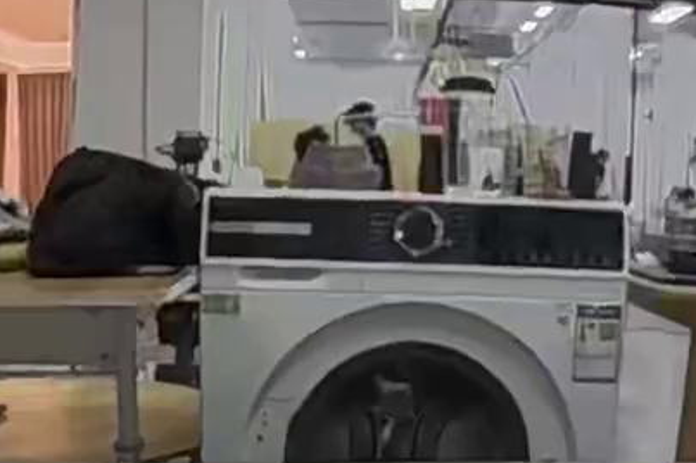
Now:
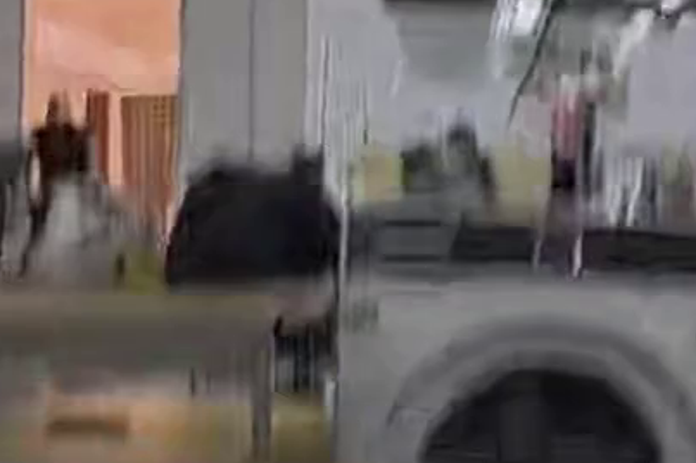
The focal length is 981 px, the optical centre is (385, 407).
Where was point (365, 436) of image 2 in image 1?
[231, 420]
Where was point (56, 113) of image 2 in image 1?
out of view
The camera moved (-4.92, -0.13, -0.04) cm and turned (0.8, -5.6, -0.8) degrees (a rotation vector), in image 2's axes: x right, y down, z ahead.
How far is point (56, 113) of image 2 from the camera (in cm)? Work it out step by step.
In image 1: out of view, so can't triangulate
Estimated depth ≈ 615.6 cm
